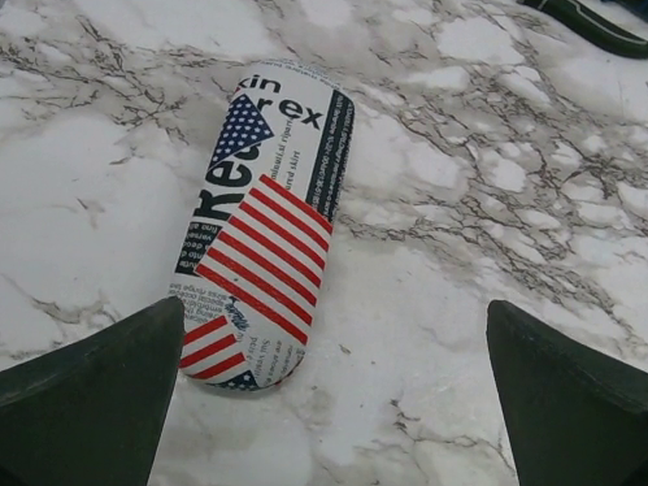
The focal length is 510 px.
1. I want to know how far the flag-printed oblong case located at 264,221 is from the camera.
approx. 0.217 m
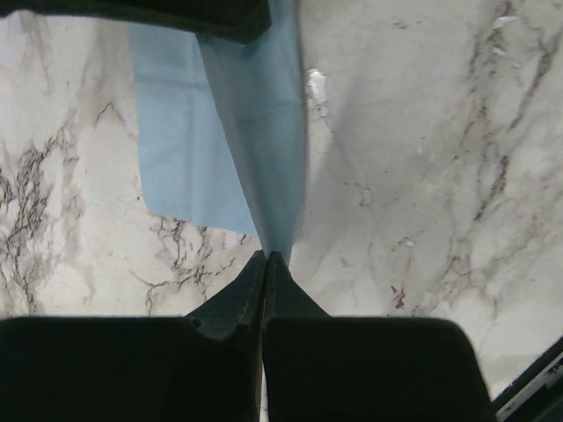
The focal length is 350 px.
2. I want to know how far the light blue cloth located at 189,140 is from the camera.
approx. 0.171 m
